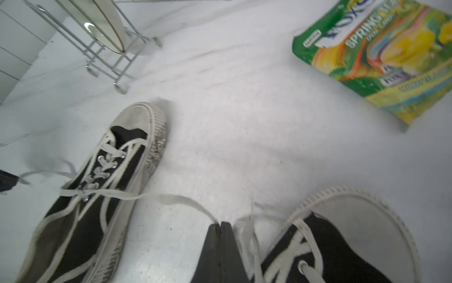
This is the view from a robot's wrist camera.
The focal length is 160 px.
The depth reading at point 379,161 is seventeen centimetres.
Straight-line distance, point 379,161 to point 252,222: fifteen centimetres.
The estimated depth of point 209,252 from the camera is seven centimetres.
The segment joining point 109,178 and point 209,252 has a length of eighteen centimetres.
